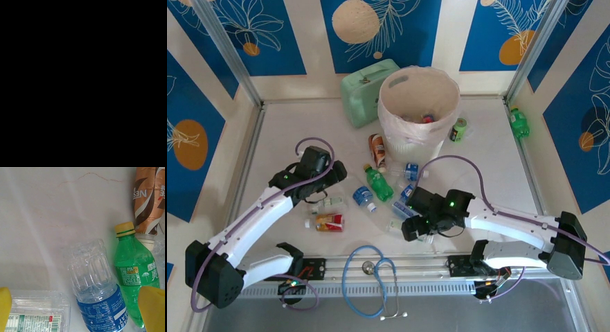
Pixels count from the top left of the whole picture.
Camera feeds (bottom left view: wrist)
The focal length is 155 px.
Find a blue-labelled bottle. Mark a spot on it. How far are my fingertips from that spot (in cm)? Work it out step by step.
Where the fingertips would meet: pixel (74, 294), depth: about 9.4 cm
Blue-labelled bottle: pixel (97, 292), depth: about 19.4 cm
Forward = object depth - fingertip depth = 19.4 - 9.4 = 10.0 cm
Right of the fingertips: about 3.1 cm
Down from the fingertips: about 3.5 cm
Straight-line distance = sqrt(forward^2 + right^2 + down^2) = sqrt(10.0^2 + 3.1^2 + 3.5^2) = 11.0 cm
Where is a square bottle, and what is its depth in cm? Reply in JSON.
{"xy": [38, 312], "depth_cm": 16.2}
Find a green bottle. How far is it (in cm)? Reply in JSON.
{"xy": [134, 277], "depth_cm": 22.2}
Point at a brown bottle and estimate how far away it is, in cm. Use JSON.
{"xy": [150, 190], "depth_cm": 25.2}
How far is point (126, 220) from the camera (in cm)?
28.7
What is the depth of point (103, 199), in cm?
27.4
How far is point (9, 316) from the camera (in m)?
0.153
